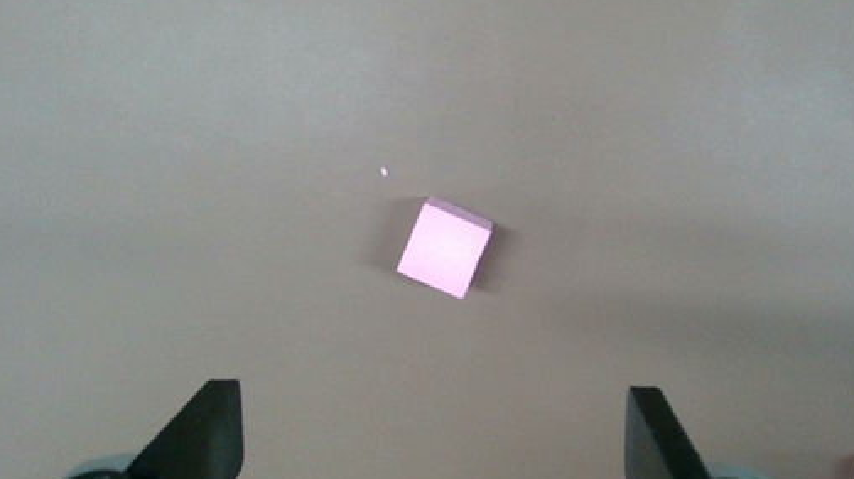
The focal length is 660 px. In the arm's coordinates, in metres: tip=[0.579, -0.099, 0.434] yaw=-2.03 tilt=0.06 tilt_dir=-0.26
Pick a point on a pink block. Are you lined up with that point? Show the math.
Pink block: pixel (449, 236)
Going straight down, the gripper lands at: (471, 236)
Offset right in the picture ≈ -0.018 m
Offset up in the picture ≈ 0.000 m
Picture right, in the arm's axes = (cos(yaw), sin(yaw)) = (cos(-2.03), sin(-2.03)) = (-0.443, -0.896)
Picture up, in the arm's axes = (-sin(yaw), cos(yaw)) = (0.896, -0.443)
Move = offset right * picture right + offset up * picture up = -0.018 * (-0.443, -0.896) + 0.000 * (0.896, -0.443) = (0.008, 0.016) m
Goal = tip + move = (0.579, -0.099) + (0.008, 0.016) = (0.587, -0.083) m
Length of the move = sqrt(0.008^2 + 0.016^2) = 0.018 m
Lined up (within 0.02 m)? 0.018 < 0.02, so yes
